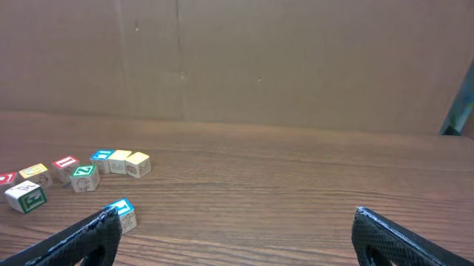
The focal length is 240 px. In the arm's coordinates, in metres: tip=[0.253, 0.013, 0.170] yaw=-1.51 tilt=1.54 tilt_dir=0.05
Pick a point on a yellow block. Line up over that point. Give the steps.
Yellow block: pixel (33, 170)
Spot straight below the gripper: below the picture
Offset right in the picture ~ -0.310 m
Offset up in the picture ~ 0.235 m
Picture right, in the arm's axes = (cos(yaw), sin(yaw)) = (cos(-1.51), sin(-1.51)) = (0.061, -0.998)
Picture up, in the arm's axes = (-sin(yaw), cos(yaw)) = (0.998, 0.061)
Move = offset right * picture right + offset up * picture up = -0.310 * (0.061, -0.998) + 0.235 * (0.998, 0.061) = (0.216, 0.324) m
Target = tip + move = (0.253, 0.013) + (0.216, 0.324) = (0.469, 0.337) m
Distance to move = sqrt(0.216**2 + 0.324**2) = 0.389 m
Lined up to begin with (within 0.02 m)? 0.389 >= 0.02, so no
